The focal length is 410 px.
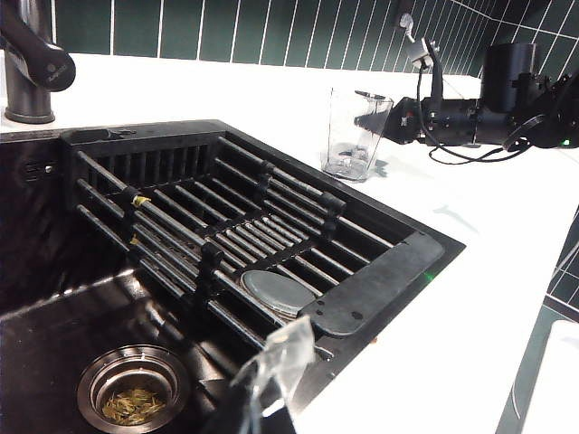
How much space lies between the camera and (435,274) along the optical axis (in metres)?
0.368

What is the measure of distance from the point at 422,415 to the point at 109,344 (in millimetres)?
372

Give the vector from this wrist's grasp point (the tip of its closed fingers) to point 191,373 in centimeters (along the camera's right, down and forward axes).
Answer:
(-11.0, 13.8, 37.0)

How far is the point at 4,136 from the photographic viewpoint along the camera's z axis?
0.401 metres

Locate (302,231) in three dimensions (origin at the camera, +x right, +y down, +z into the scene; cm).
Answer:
(0.7, 1.6, 51.4)

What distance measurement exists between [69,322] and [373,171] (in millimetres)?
435

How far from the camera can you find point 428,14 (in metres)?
1.265

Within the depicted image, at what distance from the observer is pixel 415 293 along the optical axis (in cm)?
33.4

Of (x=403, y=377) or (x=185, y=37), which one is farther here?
(x=185, y=37)

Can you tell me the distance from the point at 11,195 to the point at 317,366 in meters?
0.360

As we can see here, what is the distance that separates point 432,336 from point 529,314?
0.117 m

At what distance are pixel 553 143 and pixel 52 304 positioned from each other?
1.963ft

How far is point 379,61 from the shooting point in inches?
46.14

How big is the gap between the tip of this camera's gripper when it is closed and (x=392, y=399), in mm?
173

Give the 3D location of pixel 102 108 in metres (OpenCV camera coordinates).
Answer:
(-0.258, -0.146, 0.548)

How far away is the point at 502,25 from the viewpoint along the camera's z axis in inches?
68.65

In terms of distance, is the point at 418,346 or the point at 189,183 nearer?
the point at 418,346

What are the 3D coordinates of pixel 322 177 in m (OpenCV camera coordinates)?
(0.031, -0.050, 0.505)

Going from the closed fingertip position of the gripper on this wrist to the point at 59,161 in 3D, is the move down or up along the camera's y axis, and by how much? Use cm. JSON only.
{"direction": "up", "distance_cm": 9.8}

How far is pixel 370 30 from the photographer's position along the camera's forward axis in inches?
41.66

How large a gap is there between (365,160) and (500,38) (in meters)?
1.613

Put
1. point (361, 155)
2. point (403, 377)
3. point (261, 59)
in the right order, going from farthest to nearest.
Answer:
point (261, 59) > point (361, 155) > point (403, 377)

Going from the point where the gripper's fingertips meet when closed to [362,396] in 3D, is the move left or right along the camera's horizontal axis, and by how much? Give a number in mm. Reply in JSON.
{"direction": "right", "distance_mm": 47}

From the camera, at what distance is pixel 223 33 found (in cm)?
71.0

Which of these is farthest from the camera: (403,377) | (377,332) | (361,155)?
(361,155)

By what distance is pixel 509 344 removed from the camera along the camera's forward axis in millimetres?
312

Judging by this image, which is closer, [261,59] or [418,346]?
[418,346]
